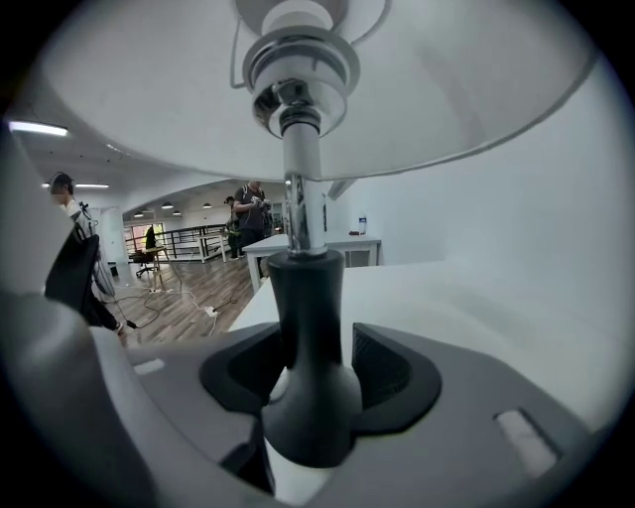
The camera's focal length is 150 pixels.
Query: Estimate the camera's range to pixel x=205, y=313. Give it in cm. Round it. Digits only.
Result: 138
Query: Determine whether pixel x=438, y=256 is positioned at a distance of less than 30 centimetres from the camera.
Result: No.
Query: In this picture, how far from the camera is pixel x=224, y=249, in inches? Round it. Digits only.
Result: 142
